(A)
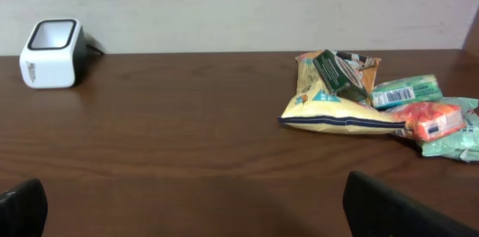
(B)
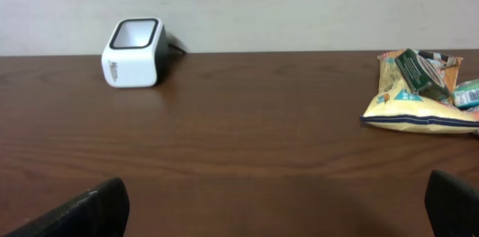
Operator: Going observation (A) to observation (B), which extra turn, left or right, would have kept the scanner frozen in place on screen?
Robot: Right.
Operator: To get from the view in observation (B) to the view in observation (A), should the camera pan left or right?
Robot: Right.
